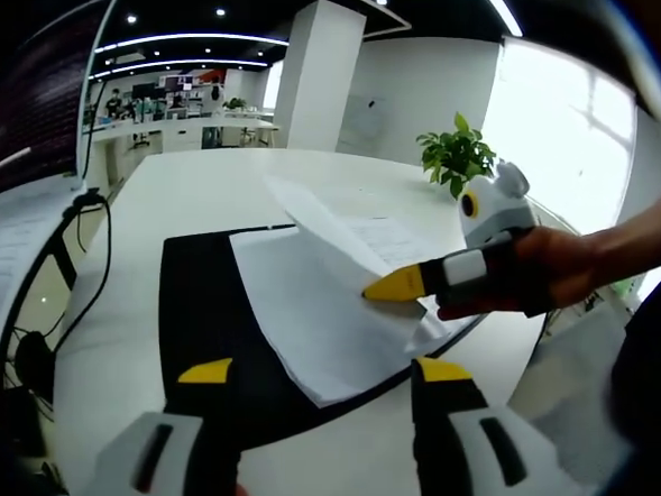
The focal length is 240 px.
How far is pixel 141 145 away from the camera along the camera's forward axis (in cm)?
384.0

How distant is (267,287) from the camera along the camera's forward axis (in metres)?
0.282

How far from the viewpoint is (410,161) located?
8.935 ft

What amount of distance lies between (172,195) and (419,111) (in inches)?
115.68

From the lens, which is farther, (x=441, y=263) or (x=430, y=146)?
(x=430, y=146)

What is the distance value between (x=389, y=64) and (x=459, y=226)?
3.201 meters

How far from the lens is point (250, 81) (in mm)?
5575

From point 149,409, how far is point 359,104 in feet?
12.536

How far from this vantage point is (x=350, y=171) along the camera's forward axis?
90.6cm

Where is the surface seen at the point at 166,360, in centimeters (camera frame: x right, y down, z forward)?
(-15.5, 10.6, 16.6)

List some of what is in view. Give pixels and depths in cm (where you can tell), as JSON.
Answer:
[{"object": "black cover", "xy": [203, 311], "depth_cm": 22.9}, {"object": "lifted page", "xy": [332, 238]}]

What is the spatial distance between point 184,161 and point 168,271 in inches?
24.86

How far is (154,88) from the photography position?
3.065m

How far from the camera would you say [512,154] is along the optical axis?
174.7 cm

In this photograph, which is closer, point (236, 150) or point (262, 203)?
point (262, 203)

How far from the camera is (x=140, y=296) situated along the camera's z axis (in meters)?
0.215

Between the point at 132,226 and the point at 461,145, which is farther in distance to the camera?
the point at 461,145

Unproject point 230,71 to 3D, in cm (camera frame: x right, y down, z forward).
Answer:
(-287.1, -524.4, 504.7)
